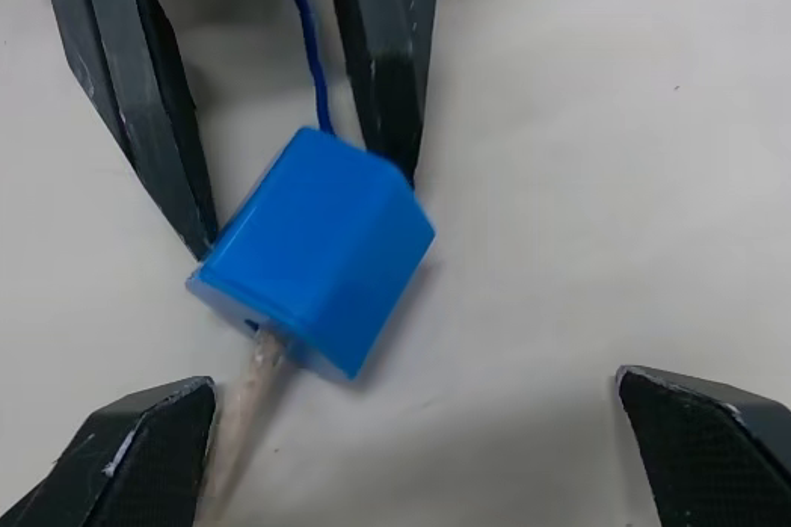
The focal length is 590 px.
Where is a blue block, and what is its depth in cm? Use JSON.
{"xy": [322, 249], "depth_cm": 9.0}
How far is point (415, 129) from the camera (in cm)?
10.2
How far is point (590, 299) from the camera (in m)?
0.112
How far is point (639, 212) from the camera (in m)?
0.116
